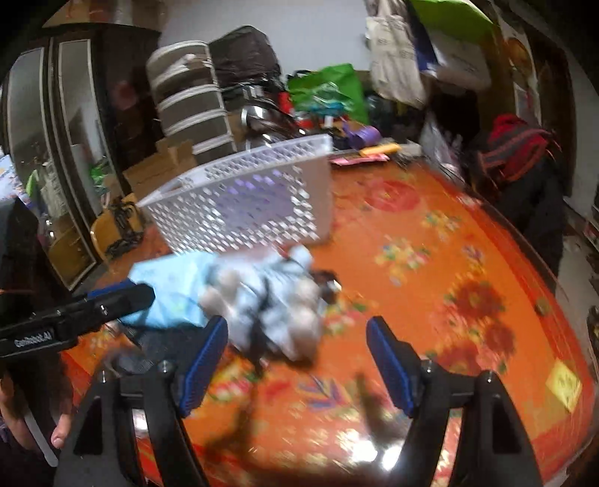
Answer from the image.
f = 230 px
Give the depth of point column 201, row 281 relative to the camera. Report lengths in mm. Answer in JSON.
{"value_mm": 224}
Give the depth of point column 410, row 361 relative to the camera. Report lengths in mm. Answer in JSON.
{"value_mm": 75}
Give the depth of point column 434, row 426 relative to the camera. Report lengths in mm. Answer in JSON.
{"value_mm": 44}
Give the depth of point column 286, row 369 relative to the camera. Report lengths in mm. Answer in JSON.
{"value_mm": 178}
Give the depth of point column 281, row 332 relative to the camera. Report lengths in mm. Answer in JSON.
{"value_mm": 162}
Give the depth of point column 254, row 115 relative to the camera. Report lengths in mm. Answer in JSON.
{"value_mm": 489}
